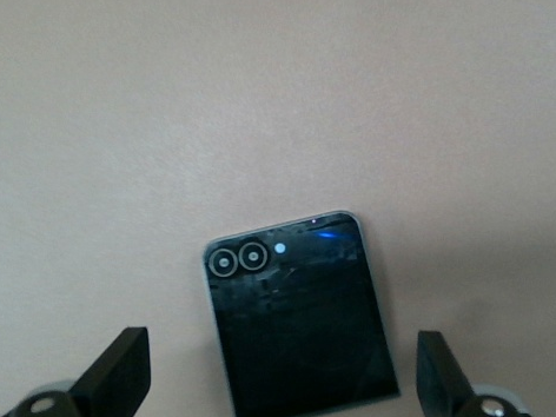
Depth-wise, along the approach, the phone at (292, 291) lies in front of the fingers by 44 mm.
